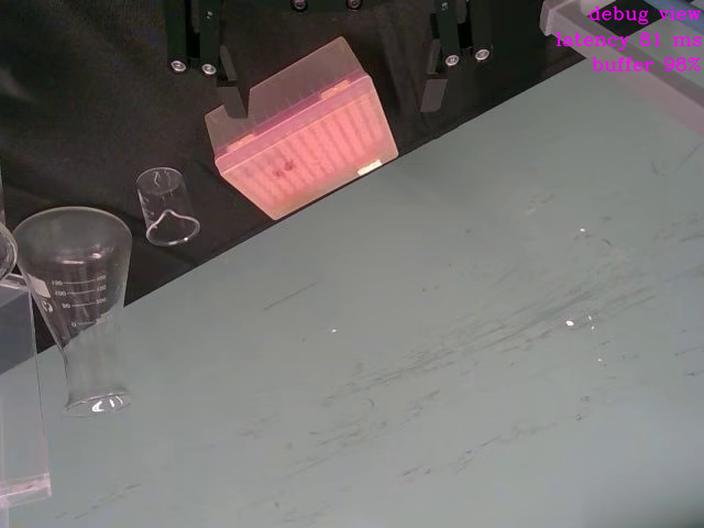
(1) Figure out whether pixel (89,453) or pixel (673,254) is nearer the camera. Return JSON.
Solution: {"value": "pixel (673,254)"}
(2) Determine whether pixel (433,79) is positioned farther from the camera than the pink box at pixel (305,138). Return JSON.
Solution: {"value": false}
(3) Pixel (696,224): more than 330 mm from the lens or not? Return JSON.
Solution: {"value": true}
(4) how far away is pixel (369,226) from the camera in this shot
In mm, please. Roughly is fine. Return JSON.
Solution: {"value_mm": 689}
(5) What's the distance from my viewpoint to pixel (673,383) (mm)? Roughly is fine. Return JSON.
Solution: {"value_mm": 512}
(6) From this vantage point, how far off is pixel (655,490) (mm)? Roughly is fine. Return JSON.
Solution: {"value_mm": 491}
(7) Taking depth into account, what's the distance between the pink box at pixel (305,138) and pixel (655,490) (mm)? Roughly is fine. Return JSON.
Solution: {"value_mm": 546}
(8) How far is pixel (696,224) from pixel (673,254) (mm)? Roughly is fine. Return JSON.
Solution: {"value_mm": 49}
